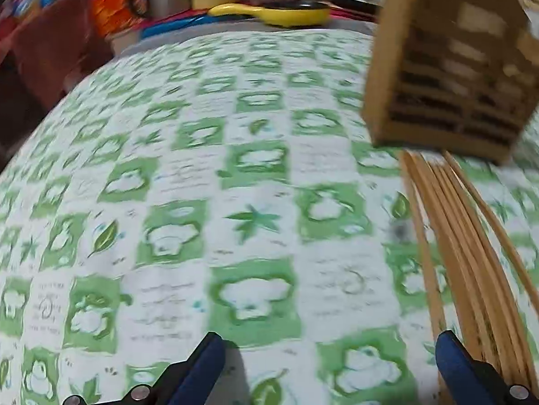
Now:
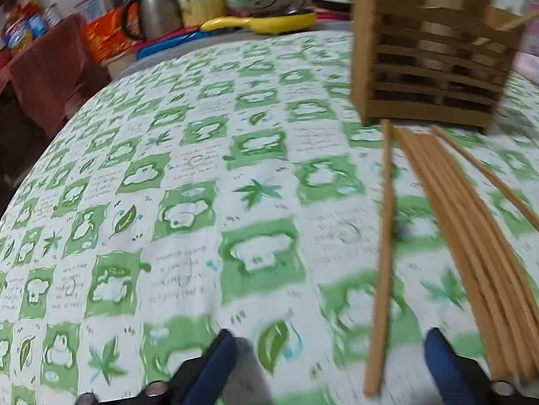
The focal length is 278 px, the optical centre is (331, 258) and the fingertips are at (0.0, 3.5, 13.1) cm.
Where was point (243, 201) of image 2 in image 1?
[236, 231]
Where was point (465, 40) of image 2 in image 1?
[496, 68]
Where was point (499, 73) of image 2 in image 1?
[523, 106]
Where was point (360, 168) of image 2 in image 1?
[369, 201]
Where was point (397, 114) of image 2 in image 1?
[412, 139]
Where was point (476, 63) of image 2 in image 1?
[502, 92]
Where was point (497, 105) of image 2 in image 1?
[516, 139]
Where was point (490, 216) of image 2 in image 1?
[498, 266]
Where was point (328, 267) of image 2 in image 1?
[327, 323]
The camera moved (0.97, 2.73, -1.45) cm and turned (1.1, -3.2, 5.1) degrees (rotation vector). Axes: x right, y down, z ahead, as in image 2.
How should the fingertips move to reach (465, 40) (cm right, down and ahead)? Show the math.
In image 1: (496, 68)
Lens distortion: significant, but it mostly cancels in the depth
Without the rotation = (496, 68) rotated by (-1.1, 3.2, -5.1) degrees = (497, 55)
Disparity in x = 497 - 465 = 32 px
Pixels from centre = 497 - 331 = 166 px
Depth = (focal length · move right - pixels from centre · move ahead) / disparity = (278 · 0.97 - 166 · (-1.45)) / 32 = (269.66 - (-240.7)) / 32 = 510.36 / 32 = 15.9 cm
Right of the camera ≈ 11.3 cm
Down from the camera ≈ -18.4 cm
Offset = (right, down, depth) - fingertips = (11.3, -18.4, 15.9) - (0.0, 3.5, 13.1) = (11.3, -21.9, 2.8) cm
Between the fingers? no
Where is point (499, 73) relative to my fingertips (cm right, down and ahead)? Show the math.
In image 1: (523, 106)
Lens distortion: significant, but it mostly cancels in the depth
Without the rotation = (523, 106) rotated by (-1.1, 3.2, -5.1) degrees = (530, 89)
Disparity in x = 530 - 499 = 31 px
Pixels from centre = 530 - 331 = 199 px
Depth = (focal length · move right - pixels from centre · move ahead) / disparity = (278 · 0.97 - 199 · (-1.45)) / 31 = (269.66 - (-288.55)) / 31 = 558.21 / 31 = 18.0 cm
Right of the camera ≈ 15.6 cm
Down from the camera ≈ -17.2 cm
Offset = (right, down, depth) - fingertips = (15.6, -17.2, 18.0) - (0.0, 3.5, 13.1) = (15.6, -20.7, 4.9) cm
Between the fingers? no
